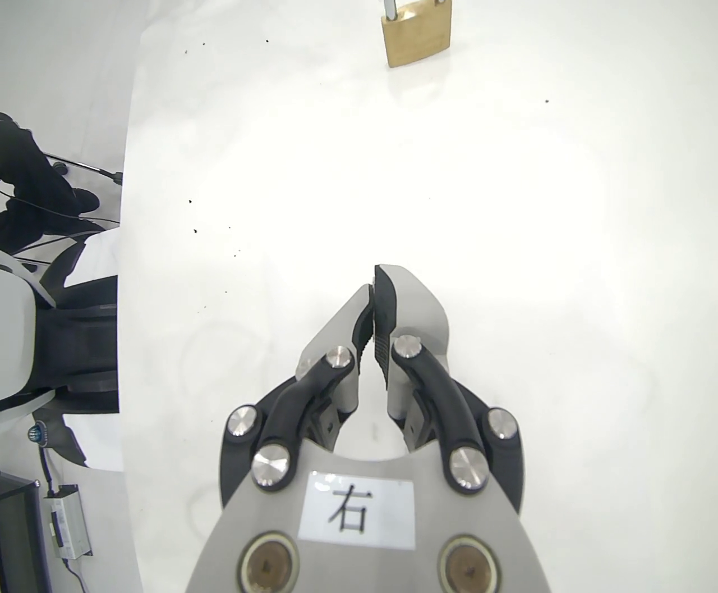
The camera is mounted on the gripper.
Point (415,149) appears at a camera distance of 16.9 centimetres.
A straight line from point (170,389) to point (527,229) would be 25.8 centimetres long.
Measured from the camera, the farther of point (197,520) and point (188,110) is point (188,110).
The camera depth at point (527,229) is 14.5 centimetres.
Between point (170,389) and point (179,144), the nearer to the camera turns out to be point (170,389).
